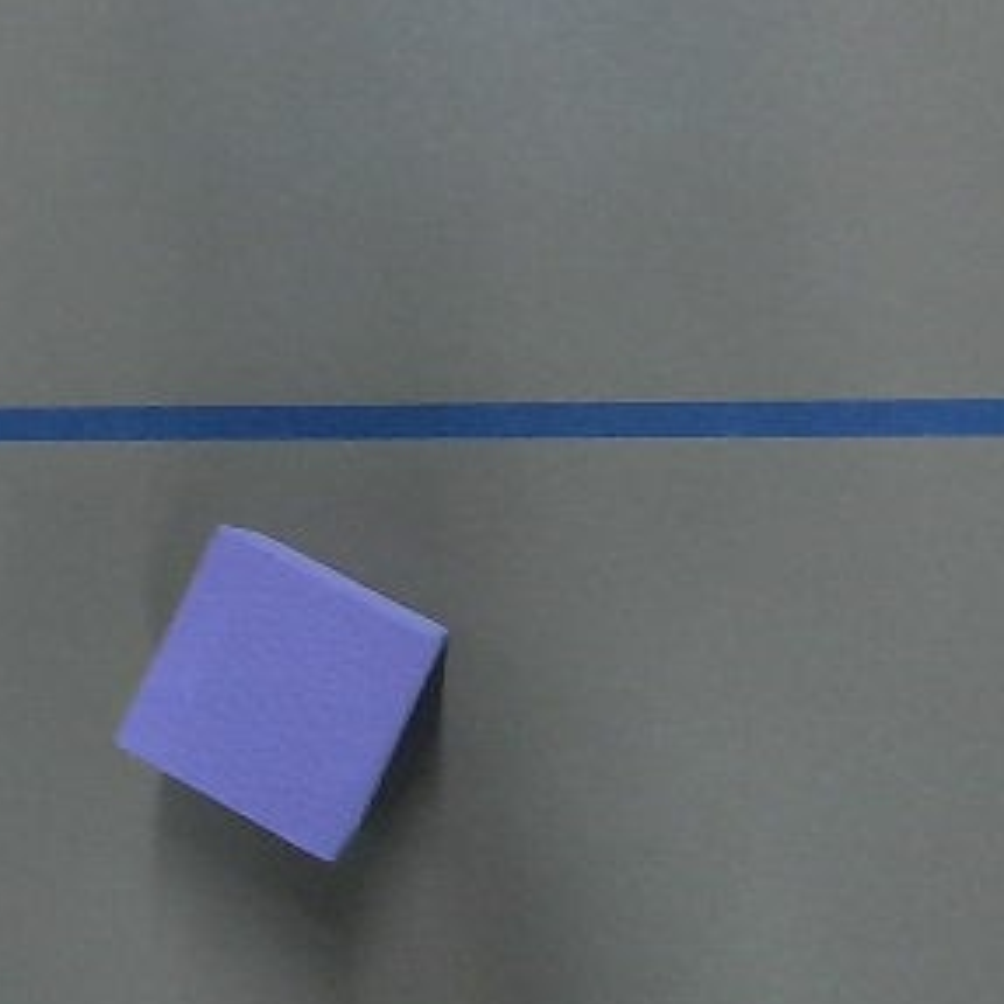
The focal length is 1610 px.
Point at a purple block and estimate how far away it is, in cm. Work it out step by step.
Pixel: (285, 683)
Edge pixels: (165, 633), (393, 747)
Span in pixels = √((393 − 165)² + (747 − 633)²) = 255 px
Actual span ≈ 6.3 cm
Distance = focal length × actual span / span in pixels = 1610 × 6.3 / 255 = 39.8 cm
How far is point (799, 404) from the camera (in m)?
0.451
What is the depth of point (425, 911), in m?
0.445
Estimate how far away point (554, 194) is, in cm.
47.1
